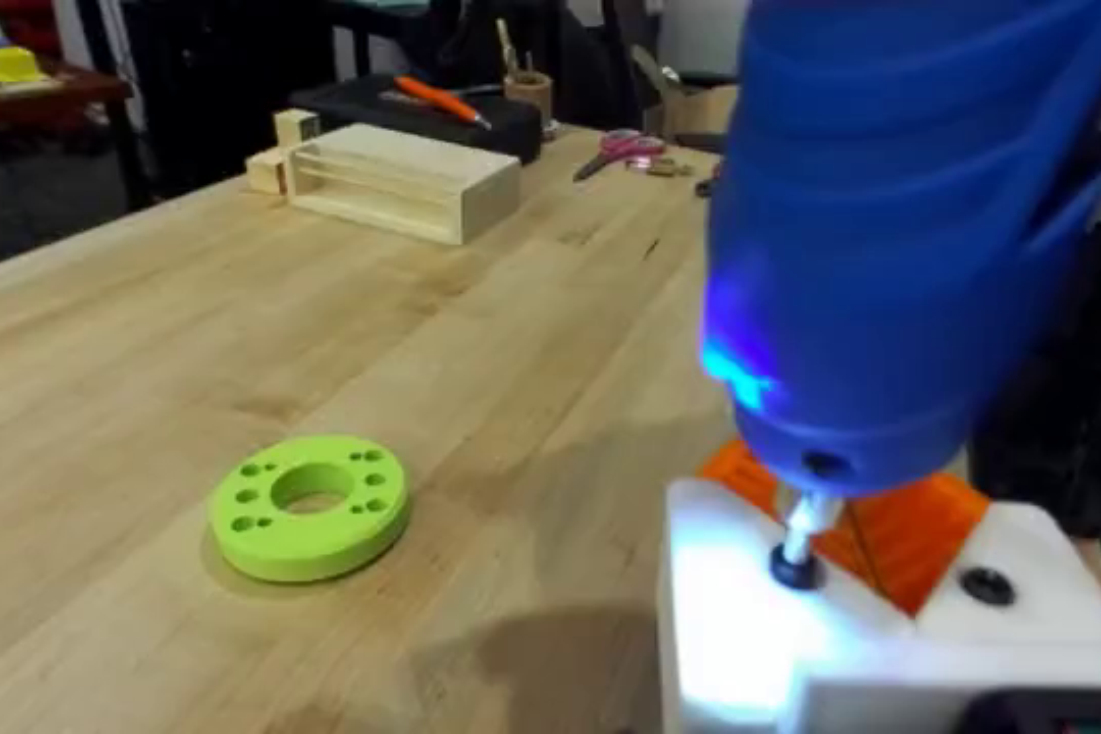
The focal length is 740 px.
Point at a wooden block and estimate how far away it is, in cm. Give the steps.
Pixel: (431, 190)
Opposite edges: (287, 158), (515, 208)
Span in pixels = √((515 − 287)² + (208 − 158)²) = 233 px
True span ≈ 21.1 cm
Distance from the camera = focal length × true span / span in pixels = 740 × 21.1 / 233 = 67.0 cm
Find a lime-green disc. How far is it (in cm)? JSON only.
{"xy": [308, 502], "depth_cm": 37.4}
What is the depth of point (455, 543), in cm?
36.7
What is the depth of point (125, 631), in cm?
30.8
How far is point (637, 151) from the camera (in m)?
0.922
